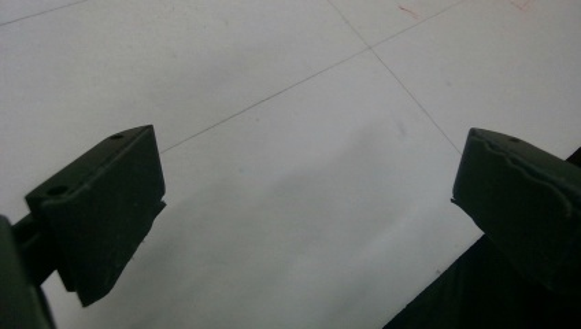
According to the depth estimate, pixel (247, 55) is 15 centimeters from the camera.
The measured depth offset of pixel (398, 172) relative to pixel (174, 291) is 3 centimeters.
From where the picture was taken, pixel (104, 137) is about 12 centimeters away.
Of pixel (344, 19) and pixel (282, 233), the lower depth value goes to pixel (282, 233).
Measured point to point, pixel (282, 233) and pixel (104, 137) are 8 centimeters apart.
